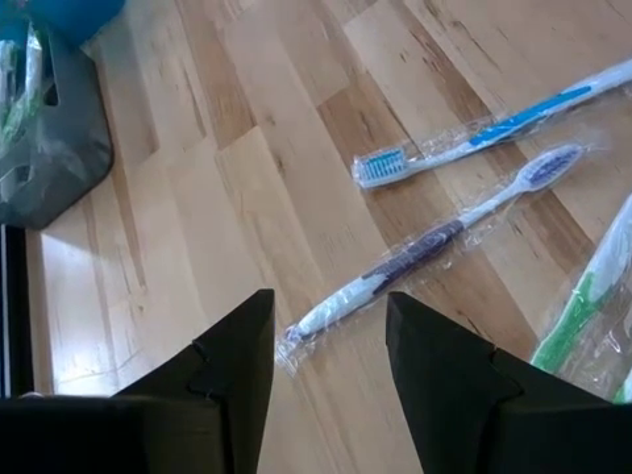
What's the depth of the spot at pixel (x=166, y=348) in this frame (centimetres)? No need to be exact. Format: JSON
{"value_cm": 30}
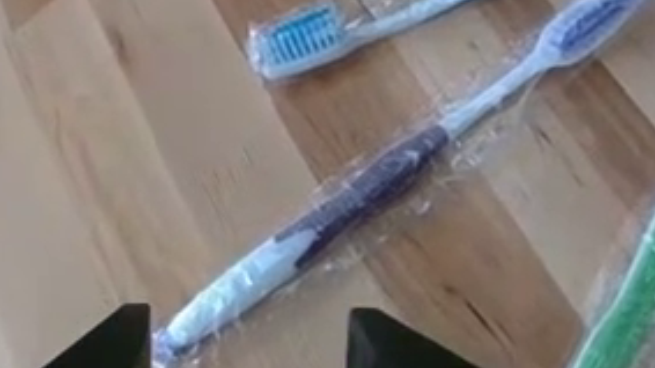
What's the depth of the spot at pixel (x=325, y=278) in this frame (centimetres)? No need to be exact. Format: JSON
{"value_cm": 24}
